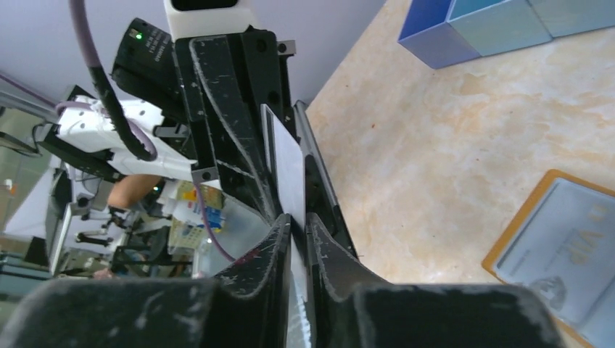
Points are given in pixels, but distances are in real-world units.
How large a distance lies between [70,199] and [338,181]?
0.531 m

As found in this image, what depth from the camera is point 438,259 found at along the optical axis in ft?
1.060

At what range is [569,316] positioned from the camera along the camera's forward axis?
217 mm

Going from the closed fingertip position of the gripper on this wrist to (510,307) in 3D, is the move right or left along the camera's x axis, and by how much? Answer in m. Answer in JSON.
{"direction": "right", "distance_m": 0.025}

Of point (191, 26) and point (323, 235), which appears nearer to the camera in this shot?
point (323, 235)

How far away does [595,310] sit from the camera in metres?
0.208

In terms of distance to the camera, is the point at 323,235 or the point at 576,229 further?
the point at 576,229

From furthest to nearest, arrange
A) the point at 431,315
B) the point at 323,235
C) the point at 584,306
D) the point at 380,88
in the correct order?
the point at 380,88 > the point at 584,306 > the point at 323,235 > the point at 431,315

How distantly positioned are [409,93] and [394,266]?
245 mm

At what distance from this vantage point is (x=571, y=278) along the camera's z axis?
22.2 cm

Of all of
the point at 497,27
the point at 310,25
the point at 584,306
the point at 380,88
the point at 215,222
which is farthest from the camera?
the point at 215,222

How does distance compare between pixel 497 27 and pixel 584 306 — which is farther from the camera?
pixel 497 27

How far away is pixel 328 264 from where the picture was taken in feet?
0.283

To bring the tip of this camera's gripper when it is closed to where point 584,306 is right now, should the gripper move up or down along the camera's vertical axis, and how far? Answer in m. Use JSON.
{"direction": "down", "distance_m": 0.069}

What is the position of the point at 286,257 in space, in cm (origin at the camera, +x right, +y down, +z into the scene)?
(-0.7, 2.5, 9.6)

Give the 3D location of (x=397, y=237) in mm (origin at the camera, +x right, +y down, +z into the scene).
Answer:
(108, 74, 376)

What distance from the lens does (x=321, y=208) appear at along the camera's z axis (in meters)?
0.509

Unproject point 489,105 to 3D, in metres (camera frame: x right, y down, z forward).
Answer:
(0.198, -0.077, 0.338)

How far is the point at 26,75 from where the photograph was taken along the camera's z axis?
25.29 inches

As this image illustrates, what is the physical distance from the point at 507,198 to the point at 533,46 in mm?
165

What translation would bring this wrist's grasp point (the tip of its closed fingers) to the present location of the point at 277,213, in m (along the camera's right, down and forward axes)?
(-0.011, -0.002, 0.009)

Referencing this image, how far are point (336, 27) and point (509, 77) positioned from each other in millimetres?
426

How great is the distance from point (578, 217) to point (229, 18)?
283 millimetres

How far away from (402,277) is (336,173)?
0.221m

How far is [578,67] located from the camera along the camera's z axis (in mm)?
279

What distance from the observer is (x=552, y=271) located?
232 millimetres

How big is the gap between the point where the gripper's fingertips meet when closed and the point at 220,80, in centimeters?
9.6
